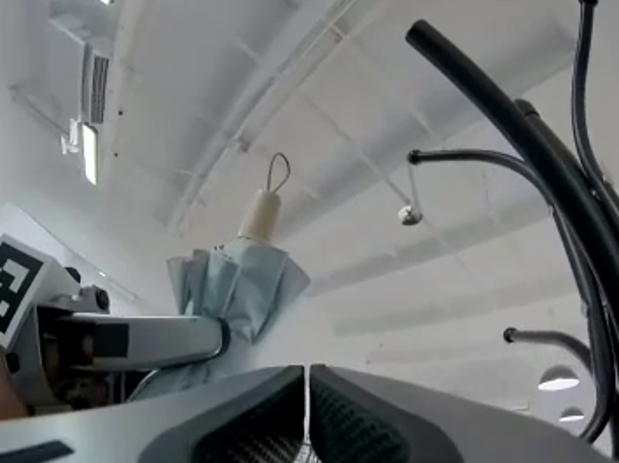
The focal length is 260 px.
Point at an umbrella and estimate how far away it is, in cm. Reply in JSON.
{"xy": [243, 283], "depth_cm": 16.8}
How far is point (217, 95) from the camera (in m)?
2.286
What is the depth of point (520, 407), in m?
4.241
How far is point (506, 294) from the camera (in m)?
3.218
